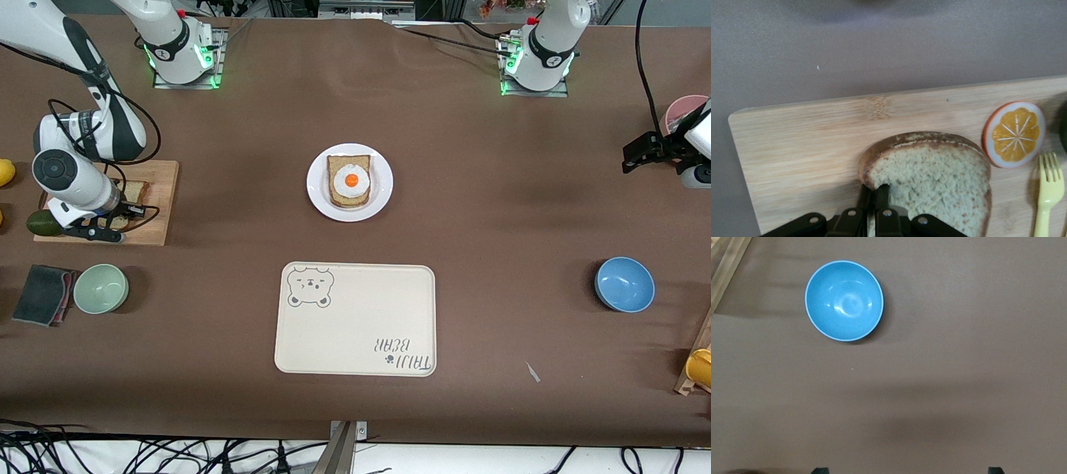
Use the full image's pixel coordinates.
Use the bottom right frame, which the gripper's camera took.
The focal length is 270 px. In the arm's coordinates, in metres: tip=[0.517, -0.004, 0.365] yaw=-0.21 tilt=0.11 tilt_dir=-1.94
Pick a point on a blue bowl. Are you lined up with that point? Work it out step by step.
Blue bowl: pixel (843, 299)
Going straight down, the gripper lands at: (925, 365)
Offset right in the picture ≈ -0.147 m
Offset up in the picture ≈ 0.128 m
Picture right, in the arm's axes = (cos(yaw), sin(yaw)) = (cos(-0.21), sin(-0.21)) = (0.978, -0.208)
Picture up, in the arm's axes = (-sin(yaw), cos(yaw)) = (0.208, 0.978)
Move = offset right × picture right + offset up × picture up = -0.147 × (0.978, -0.208) + 0.128 × (0.208, 0.978) = (-0.117, 0.156) m
Goal = tip + move = (0.517, -0.004) + (-0.117, 0.156) = (0.400, 0.152) m
Length of the move = √((-0.117)² + 0.156²) = 0.195 m
Lined up (within 0.02 m)? 0.195 ≥ 0.02, so no
